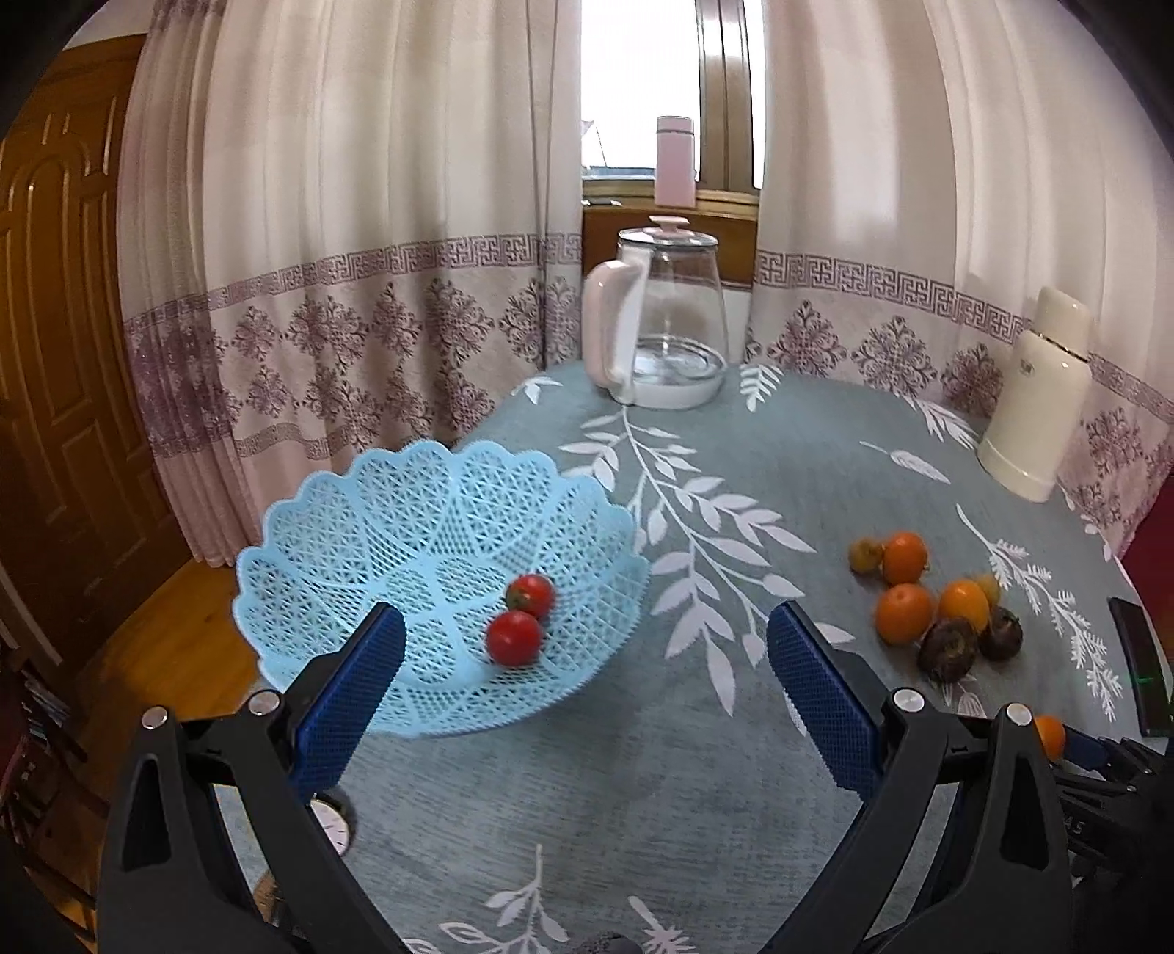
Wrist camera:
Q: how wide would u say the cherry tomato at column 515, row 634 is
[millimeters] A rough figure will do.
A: I'd say 28 mm.
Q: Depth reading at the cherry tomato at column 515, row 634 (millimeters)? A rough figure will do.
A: Estimated at 213 mm.
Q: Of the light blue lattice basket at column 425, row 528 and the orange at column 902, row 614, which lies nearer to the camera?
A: The orange is nearer.
